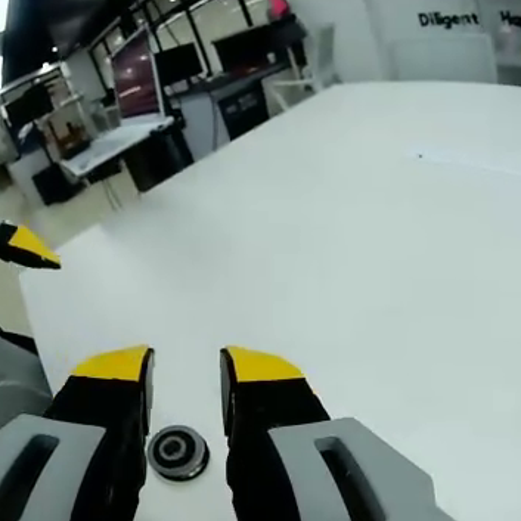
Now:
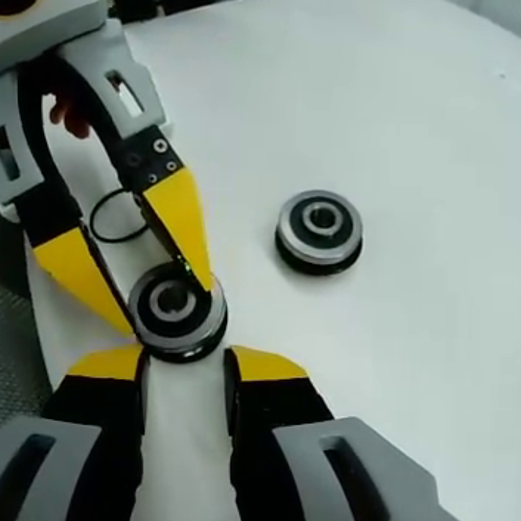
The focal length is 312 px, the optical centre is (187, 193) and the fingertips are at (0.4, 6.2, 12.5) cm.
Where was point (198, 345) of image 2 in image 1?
[190, 471]
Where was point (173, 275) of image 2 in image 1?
[172, 433]
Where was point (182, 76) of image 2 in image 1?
[147, 270]
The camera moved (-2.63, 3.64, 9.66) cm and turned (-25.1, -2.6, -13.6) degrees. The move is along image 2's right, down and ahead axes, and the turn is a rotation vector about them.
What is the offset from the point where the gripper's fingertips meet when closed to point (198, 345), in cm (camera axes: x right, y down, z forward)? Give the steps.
In image 1: (190, 471)
Lens distortion: too large to triangulate
Depth ≈ 11.3 cm
Right of the camera ≈ 0.4 cm
Down from the camera ≈ 6.0 cm
Offset = (right, down, depth) - fingertips = (0.4, 6.0, 11.3) - (0.4, 6.2, 12.5) = (0.0, -0.2, -1.2) cm
If I closed now, would that point be between the fingertips? yes
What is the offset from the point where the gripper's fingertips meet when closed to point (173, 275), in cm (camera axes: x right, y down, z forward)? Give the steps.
In image 1: (172, 433)
Lens distortion: too large to triangulate
Depth ≈ 13.1 cm
Right of the camera = (x - centre x) · depth / focal length = (173 - 187) · 13.1 / 312 = -0.6 cm
Down from the camera = (y - centre y) · depth / focal length = (275 - 193) · 13.1 / 312 = 3.4 cm
Offset = (right, down, depth) - fingertips = (-0.6, 3.4, 13.1) - (0.4, 6.2, 12.5) = (-1.0, -2.8, 0.6) cm
If I closed now, would that point be between the fingertips? no
